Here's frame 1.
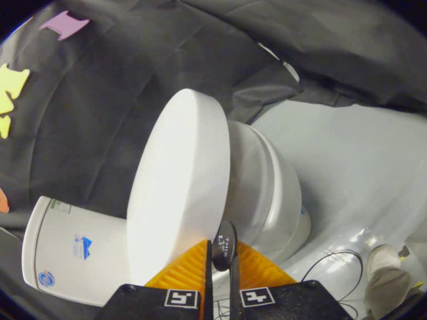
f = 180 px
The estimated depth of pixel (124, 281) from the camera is 31 cm.
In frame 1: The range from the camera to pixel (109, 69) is 61 cm.
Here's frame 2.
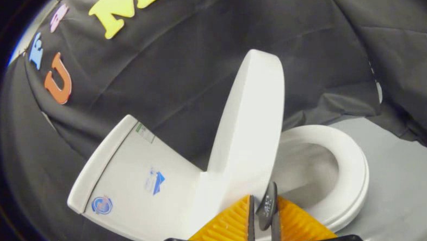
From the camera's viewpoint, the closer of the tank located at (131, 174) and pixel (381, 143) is the tank located at (131, 174).
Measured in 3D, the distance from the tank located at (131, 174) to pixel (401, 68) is 98 cm.
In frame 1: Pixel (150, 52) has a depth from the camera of 64 cm.
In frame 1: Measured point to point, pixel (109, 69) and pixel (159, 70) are 25 cm apart.
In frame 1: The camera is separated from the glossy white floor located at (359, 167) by 43 cm.
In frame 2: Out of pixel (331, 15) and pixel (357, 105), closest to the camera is pixel (331, 15).
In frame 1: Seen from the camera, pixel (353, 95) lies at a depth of 48 cm.
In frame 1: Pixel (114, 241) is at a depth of 42 cm.
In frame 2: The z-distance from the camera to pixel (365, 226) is 31 cm.
